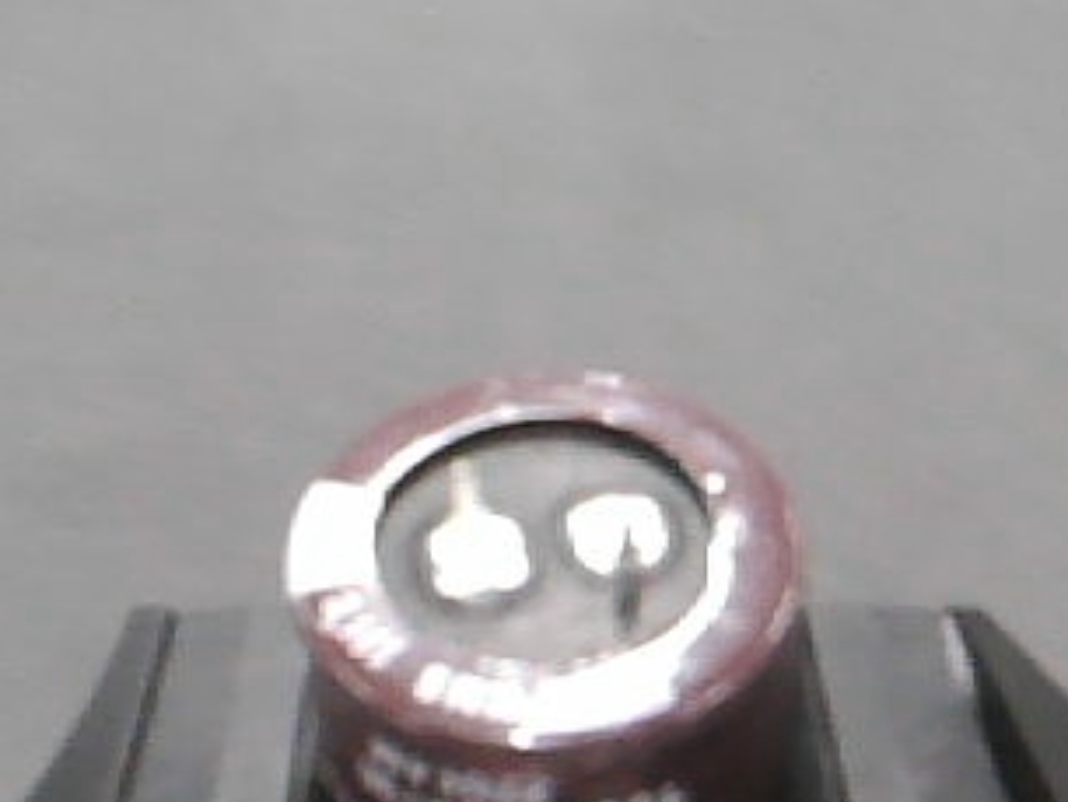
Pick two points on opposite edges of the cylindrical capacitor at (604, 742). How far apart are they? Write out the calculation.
Real size ≈ 2.8 cm
Endpoints: (326, 791), (798, 709)
Size in the image = √((798 − 326)² + (791 − 709)²) = 479 px
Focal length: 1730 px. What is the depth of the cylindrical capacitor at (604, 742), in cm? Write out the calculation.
Depth = focal length × real size / size in the image = 1730 × 2.8 / 479 = 10.1 cm
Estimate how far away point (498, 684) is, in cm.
9.8
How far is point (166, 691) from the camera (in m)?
0.104
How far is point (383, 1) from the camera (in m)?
0.733
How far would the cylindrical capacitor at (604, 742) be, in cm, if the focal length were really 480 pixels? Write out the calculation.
Depth = focal length × real size / size in the image = 480 × 2.8 / 479 = 2.8 cm
